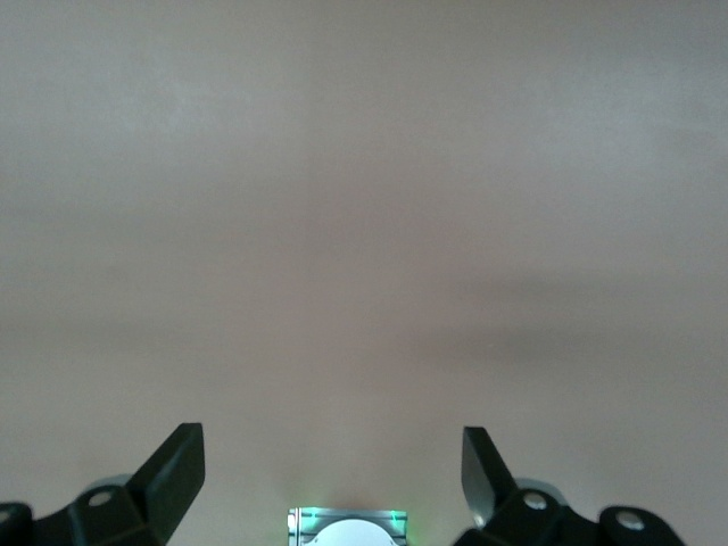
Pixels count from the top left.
**Question:** How far is pixel 513,298 from where the picture was taken? Reply in plain English.
**Answer:** In camera coordinates, pixel 513,298 has a depth of 644 millimetres.

**Question:** Depth reading at pixel 292,363? Reply in plain English.
**Answer:** From the viewpoint of this photo, pixel 292,363 is 663 millimetres away.

**Question:** Estimate the true distance between pixel 270,427 and pixel 179,314. Reply in plain English.
**Answer:** Pixel 179,314 lies at a distance from pixel 270,427 of about 223 millimetres.

